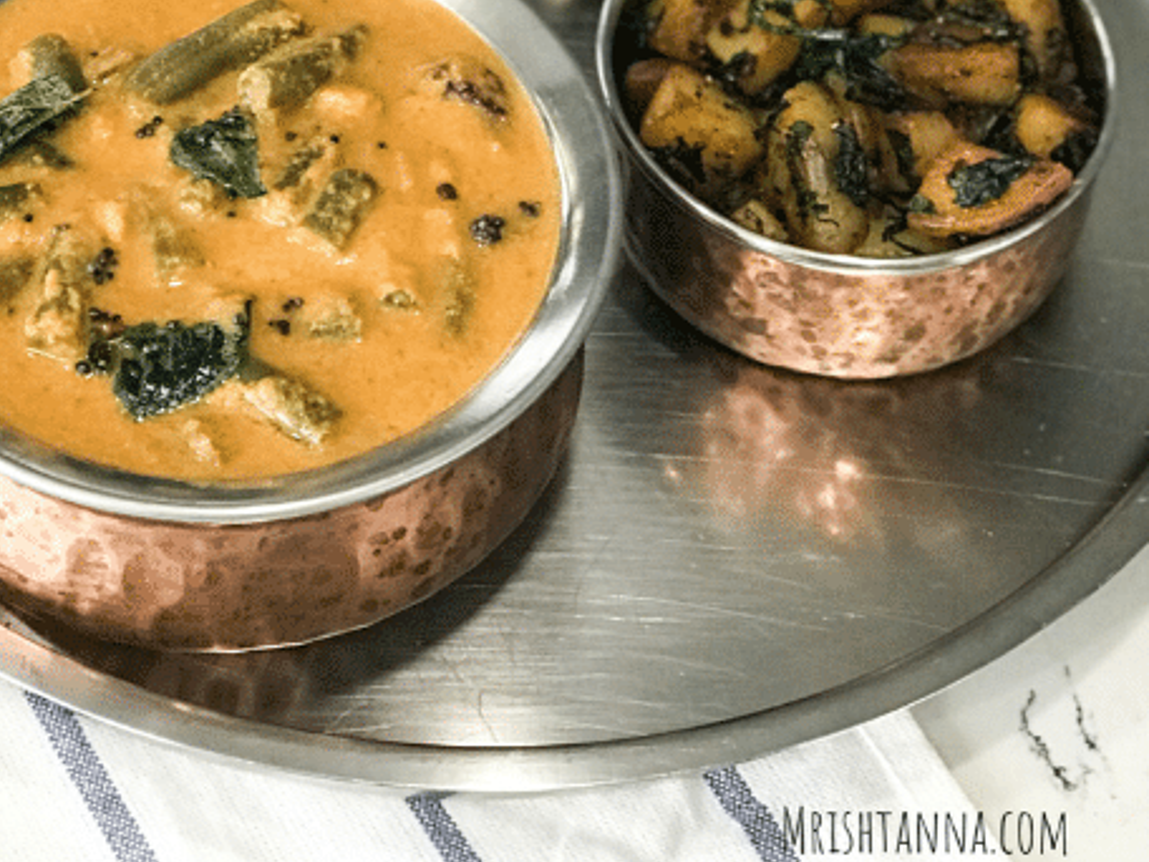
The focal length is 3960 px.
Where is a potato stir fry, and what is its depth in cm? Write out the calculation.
Location: (855, 71)
Opposite edges: (628, 21), (1097, 122)
Span in pixels = √((1097 − 628)² + (122 − 21)²) = 480 px
Actual span ≈ 9.0 cm
Depth = focal length × actual span / span in pixels = 3960 × 9.0 / 480 = 74.2 cm
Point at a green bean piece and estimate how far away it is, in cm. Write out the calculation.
Location: (212, 51)
Opposite edges: (129, 91), (293, 11)
Span in pixels = √((293 − 129)² + (91 − 11)²) = 182 px
Actual span ≈ 3.4 cm
Depth = focal length × actual span / span in pixels = 3960 × 3.4 / 182 = 74.0 cm
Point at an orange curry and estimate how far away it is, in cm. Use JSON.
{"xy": [217, 210], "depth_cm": 70.4}
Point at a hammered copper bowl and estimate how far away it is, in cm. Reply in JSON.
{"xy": [187, 525], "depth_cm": 65.7}
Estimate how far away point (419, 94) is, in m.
0.73
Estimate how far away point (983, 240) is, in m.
0.71
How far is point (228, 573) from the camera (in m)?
0.67
